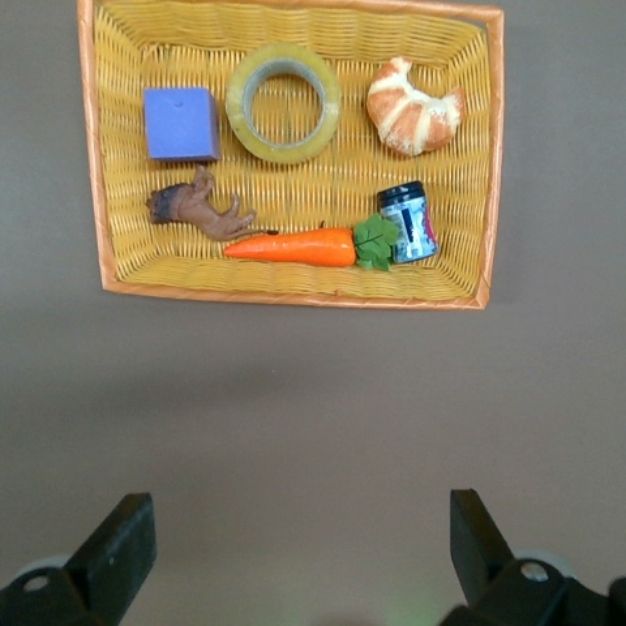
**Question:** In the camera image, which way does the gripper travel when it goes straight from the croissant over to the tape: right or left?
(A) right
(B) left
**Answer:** B

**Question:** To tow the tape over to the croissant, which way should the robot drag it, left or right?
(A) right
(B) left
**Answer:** A

